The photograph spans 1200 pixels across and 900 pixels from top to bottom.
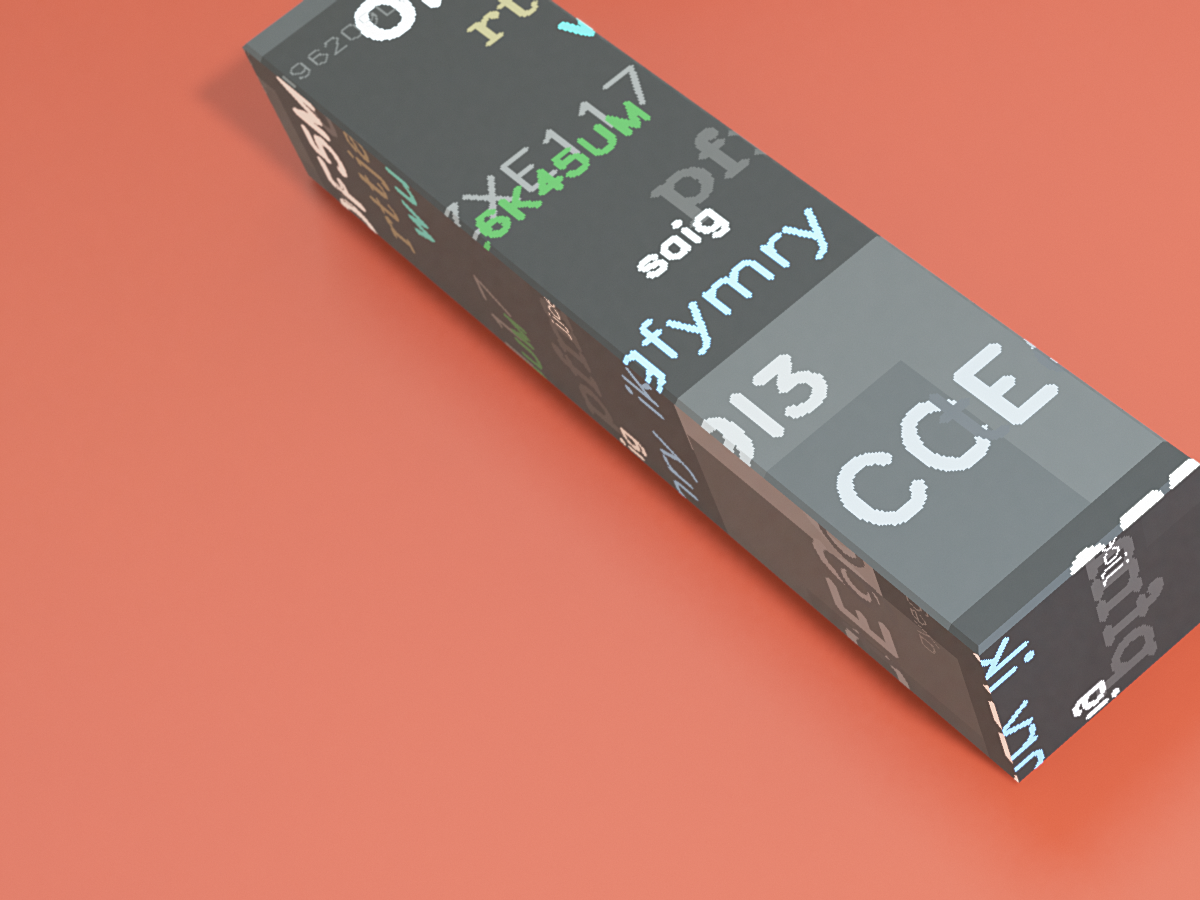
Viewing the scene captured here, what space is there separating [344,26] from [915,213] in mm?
104

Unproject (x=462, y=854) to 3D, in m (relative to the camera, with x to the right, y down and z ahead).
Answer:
(-0.021, 0.061, 0.436)

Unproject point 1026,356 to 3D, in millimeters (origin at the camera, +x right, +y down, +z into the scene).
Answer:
(61, -13, 419)

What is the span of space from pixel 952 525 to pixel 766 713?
0.050 meters

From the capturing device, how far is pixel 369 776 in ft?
1.475

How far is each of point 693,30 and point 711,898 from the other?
18.0cm

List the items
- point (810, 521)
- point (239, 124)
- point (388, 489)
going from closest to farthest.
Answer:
1. point (810, 521)
2. point (388, 489)
3. point (239, 124)

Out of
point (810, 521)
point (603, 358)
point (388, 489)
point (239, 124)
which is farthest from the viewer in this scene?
point (239, 124)

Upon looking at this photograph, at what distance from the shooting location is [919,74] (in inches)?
20.02

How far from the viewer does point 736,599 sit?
451 mm

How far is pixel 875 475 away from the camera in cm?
41.3

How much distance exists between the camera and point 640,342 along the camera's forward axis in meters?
0.441

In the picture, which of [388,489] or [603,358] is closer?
[603,358]

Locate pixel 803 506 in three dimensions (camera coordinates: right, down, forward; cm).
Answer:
(2.9, 0.8, 41.4)

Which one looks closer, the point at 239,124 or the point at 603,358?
the point at 603,358

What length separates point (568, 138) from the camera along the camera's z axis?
47.2 cm

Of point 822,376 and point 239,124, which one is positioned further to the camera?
point 239,124

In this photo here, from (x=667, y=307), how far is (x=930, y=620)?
73mm

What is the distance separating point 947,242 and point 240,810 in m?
0.149

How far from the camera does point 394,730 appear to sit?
0.454 m

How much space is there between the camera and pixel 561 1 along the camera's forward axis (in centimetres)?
54.5

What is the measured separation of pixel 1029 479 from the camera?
40.5cm

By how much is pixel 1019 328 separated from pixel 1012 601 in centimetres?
8.5
